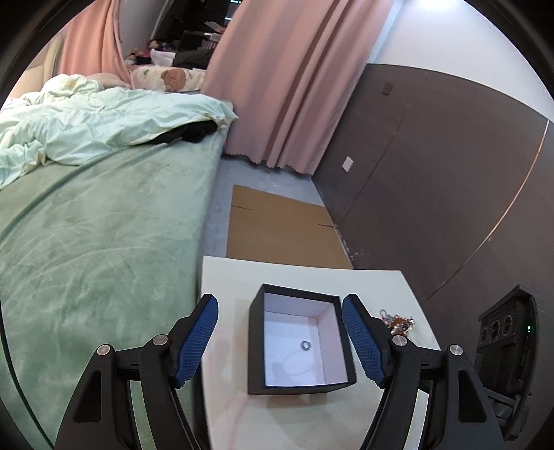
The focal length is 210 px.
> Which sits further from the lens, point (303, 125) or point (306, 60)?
Point (303, 125)
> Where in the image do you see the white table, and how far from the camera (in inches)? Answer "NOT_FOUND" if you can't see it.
(229, 277), 11.4 inches
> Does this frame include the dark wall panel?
Yes
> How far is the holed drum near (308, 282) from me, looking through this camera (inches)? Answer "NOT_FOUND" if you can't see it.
NOT_FOUND
